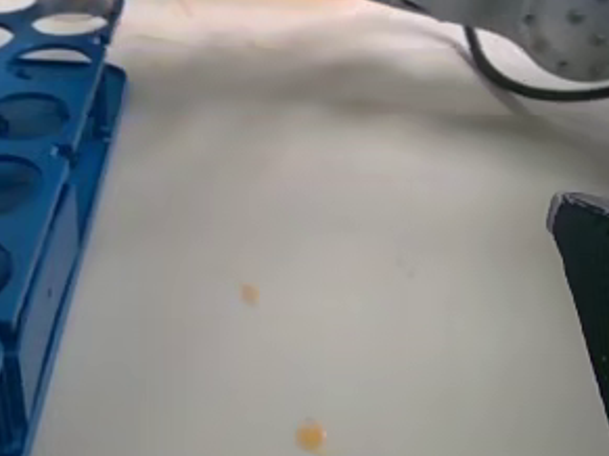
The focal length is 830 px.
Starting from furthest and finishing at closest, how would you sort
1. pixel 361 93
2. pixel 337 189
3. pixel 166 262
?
1. pixel 361 93
2. pixel 337 189
3. pixel 166 262

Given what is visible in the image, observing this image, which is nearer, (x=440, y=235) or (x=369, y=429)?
(x=369, y=429)

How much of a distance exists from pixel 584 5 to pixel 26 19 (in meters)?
0.20

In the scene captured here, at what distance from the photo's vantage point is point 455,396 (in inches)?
9.33

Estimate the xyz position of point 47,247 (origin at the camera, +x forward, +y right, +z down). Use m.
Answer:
(0.210, -0.067, 0.005)

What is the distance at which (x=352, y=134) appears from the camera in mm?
331

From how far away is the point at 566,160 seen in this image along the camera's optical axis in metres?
0.33

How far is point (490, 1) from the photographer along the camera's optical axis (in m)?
0.32

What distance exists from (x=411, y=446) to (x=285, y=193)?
0.11 meters

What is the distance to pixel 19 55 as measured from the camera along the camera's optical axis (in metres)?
0.27

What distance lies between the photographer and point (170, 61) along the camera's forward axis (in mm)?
362

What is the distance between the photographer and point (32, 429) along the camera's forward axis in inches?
8.11

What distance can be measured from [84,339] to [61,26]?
0.12 metres

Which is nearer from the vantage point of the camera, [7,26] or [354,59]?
[7,26]

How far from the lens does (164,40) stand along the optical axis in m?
0.38

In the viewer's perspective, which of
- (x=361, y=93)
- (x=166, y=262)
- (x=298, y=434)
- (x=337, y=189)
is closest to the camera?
(x=298, y=434)

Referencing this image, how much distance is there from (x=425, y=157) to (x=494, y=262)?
5.9 cm

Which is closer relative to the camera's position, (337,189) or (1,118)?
(1,118)

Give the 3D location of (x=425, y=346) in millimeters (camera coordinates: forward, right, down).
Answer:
(250, 34, 34)

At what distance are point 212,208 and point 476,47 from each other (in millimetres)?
168

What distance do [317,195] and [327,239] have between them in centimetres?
2.3

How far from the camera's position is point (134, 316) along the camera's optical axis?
0.802 ft

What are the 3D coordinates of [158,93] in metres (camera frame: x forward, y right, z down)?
(0.340, -0.061, -0.057)
